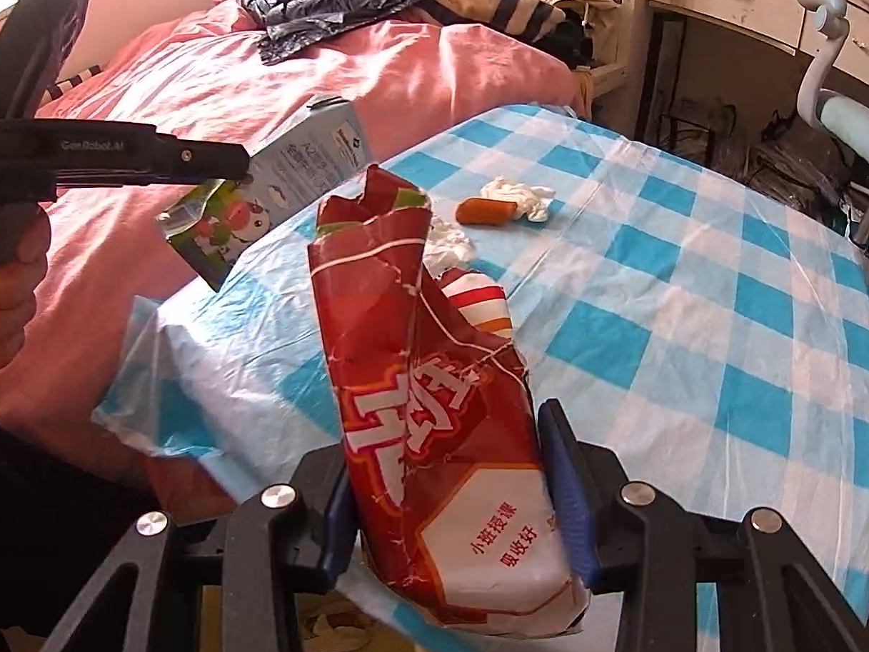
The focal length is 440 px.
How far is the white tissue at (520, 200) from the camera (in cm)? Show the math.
True size ≈ 5.9 cm
Endpoints: (480, 191), (548, 206)
Size in pixels = sqrt((548 - 480)^2 + (206 - 191)^2) = 70 px
Distance from the camera = focal length * true size / size in pixels = 440 * 5.9 / 70 = 37.1 cm
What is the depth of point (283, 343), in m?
0.251
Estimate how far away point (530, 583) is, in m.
0.078
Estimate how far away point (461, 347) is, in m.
0.107
